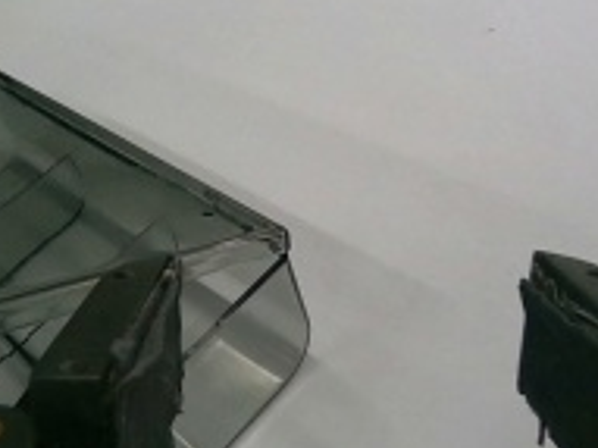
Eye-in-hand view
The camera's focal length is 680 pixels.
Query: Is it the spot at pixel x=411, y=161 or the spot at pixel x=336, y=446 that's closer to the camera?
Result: the spot at pixel x=336, y=446
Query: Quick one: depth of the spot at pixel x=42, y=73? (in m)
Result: around 0.350 metres
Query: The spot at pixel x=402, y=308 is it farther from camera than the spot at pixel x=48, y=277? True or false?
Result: false
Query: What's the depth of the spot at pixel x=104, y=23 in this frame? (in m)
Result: around 0.372 metres
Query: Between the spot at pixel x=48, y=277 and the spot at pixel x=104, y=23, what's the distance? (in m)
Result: around 0.179 metres
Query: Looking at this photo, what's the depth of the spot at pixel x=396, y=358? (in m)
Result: around 0.192 metres
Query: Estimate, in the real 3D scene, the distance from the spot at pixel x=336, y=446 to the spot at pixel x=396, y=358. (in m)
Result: around 0.031 metres
